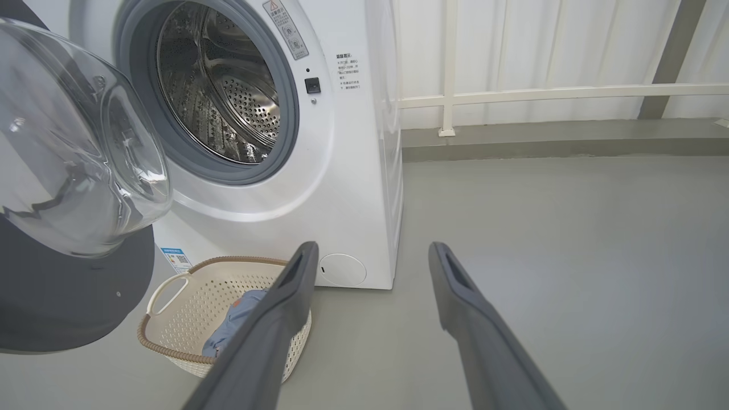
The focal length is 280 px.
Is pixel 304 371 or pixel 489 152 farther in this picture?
pixel 489 152

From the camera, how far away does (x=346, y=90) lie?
400mm

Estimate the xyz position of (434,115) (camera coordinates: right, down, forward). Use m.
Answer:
(0.309, -0.378, 1.205)

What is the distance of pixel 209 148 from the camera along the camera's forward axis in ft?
1.91

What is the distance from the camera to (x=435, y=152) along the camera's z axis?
113.9 centimetres

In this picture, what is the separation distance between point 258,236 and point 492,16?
1.09 metres

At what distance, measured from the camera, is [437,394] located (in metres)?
0.45

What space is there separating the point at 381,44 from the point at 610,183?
3.010 feet

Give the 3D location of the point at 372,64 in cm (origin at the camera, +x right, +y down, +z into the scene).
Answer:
(1.5, -19.1, 38.4)

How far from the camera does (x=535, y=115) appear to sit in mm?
1198

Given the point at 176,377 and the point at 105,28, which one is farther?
the point at 176,377

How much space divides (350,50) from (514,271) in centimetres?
58.6

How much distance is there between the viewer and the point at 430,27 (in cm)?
102.2

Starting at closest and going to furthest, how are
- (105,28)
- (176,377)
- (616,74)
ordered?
(105,28) → (176,377) → (616,74)

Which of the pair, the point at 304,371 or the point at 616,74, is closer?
the point at 304,371

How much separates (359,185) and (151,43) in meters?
0.44

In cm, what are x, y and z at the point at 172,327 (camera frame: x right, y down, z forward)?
(-37.2, 24.2, 54.7)

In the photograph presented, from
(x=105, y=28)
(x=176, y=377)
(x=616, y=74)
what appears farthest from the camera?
(x=616, y=74)

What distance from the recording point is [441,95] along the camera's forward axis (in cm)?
110.7

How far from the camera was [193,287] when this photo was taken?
597 millimetres

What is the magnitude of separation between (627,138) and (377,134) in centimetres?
110.6

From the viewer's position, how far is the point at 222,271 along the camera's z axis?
629 millimetres

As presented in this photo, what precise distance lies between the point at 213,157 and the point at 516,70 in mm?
1109
